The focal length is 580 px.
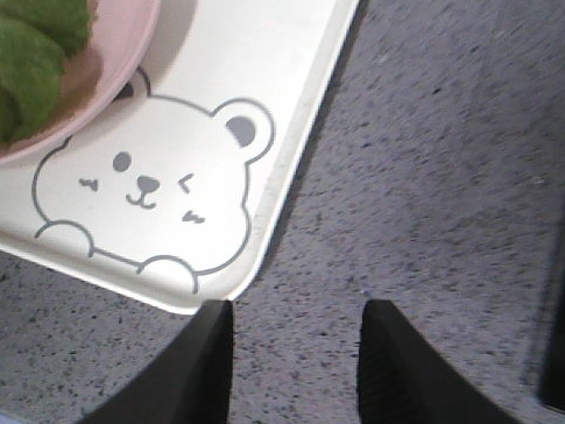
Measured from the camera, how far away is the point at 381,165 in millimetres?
279

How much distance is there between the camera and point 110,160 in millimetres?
290

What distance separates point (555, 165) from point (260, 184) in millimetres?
142

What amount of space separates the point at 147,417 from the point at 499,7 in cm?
28.5

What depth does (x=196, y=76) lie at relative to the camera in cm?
29.7

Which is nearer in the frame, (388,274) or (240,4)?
(388,274)

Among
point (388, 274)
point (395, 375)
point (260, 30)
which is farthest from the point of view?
point (260, 30)

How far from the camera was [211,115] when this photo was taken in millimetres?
291

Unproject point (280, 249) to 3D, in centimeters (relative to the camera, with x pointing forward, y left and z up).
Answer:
(27.6, 0.1, -1.8)

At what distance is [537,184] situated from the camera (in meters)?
0.27

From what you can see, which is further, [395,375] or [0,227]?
[0,227]

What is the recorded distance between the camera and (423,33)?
0.959 feet

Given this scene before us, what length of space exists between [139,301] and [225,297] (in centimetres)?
4.3

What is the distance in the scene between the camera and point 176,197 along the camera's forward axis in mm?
284

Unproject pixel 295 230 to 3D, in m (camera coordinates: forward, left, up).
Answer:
(0.277, -0.006, -0.009)

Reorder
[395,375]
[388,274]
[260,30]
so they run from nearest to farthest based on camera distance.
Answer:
[395,375], [388,274], [260,30]

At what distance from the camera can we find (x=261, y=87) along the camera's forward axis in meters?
0.29

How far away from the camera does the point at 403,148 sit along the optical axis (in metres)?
0.28

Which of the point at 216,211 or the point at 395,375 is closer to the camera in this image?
the point at 395,375

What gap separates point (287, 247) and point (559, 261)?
0.13m

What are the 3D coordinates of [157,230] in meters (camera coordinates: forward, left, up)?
(0.281, 0.060, -0.009)

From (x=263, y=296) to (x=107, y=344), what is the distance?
76mm

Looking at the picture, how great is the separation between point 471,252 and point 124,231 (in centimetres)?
16.6
